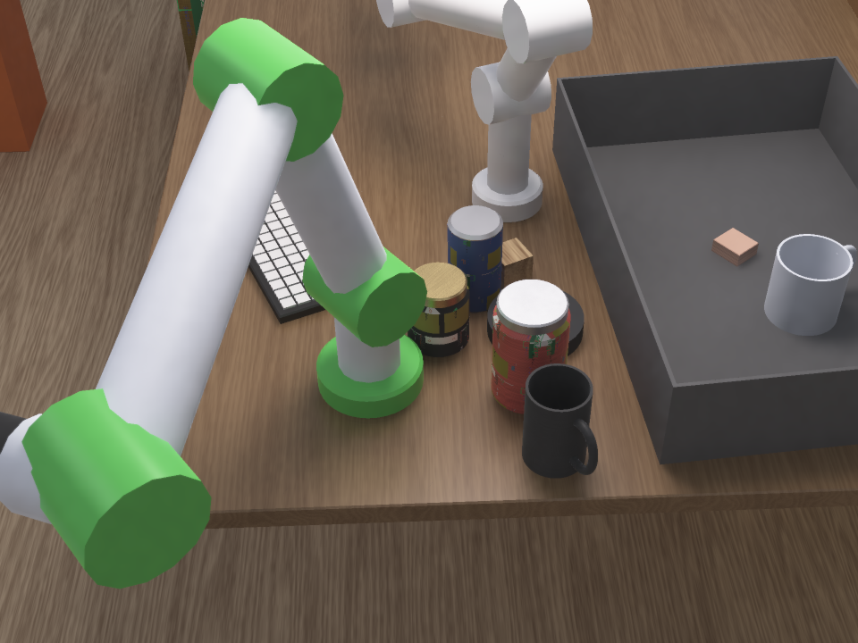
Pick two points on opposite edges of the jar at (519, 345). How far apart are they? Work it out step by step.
Actual size ≈ 8.1 cm
Opposite edges: (492, 343), (567, 350)
Apparent size = √((567 − 492)² + (350 − 343)²) = 75 px
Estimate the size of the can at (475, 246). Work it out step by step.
Actual size ≈ 13.2 cm
Opposite edges: (475, 205), (475, 312)
Apparent size = 312 − 205 = 107 px
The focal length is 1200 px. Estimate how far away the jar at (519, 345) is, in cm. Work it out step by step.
Distance from the camera = focal length × actual size ÷ apparent size = 1200 × 8.1 ÷ 75 = 129.6 cm
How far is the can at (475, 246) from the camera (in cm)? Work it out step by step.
Distance from the camera = focal length × actual size ÷ apparent size = 1200 × 13.2 ÷ 107 = 148.0 cm
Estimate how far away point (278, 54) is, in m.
1.02
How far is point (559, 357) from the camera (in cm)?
130.4
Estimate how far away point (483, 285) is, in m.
1.45
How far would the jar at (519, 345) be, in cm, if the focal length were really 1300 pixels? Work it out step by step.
Distance from the camera = focal length × actual size ÷ apparent size = 1300 × 8.1 ÷ 75 = 140.4 cm
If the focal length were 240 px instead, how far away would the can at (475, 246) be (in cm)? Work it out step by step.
Distance from the camera = focal length × actual size ÷ apparent size = 240 × 13.2 ÷ 107 = 29.6 cm
